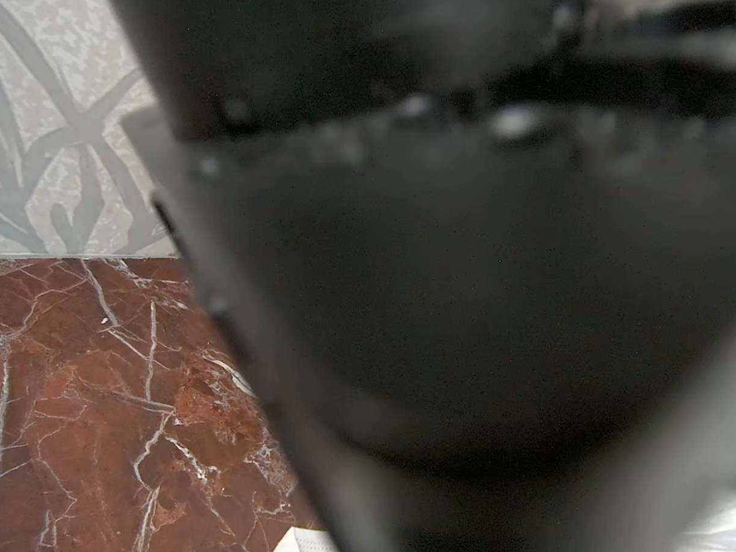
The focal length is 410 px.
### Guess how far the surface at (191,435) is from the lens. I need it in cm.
around 39.9 cm

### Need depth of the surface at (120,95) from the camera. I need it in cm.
around 50.1 cm

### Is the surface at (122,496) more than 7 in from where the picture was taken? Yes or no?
yes

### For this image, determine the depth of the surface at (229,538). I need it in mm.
around 344 mm

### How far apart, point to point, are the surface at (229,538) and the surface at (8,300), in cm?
around 29.9 cm

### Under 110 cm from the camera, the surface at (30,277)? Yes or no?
yes

